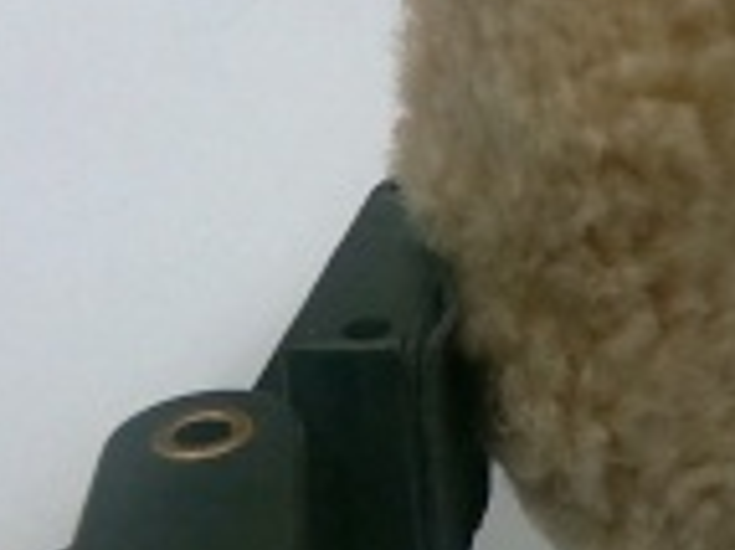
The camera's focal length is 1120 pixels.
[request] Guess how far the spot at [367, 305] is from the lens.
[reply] about 8.4 cm
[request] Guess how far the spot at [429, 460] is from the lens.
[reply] about 8.1 cm
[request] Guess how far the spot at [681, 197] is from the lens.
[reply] about 7.6 cm
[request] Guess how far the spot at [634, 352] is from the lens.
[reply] about 8.1 cm
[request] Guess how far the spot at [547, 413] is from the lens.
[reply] about 8.4 cm
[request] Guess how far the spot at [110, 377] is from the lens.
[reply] about 16.0 cm
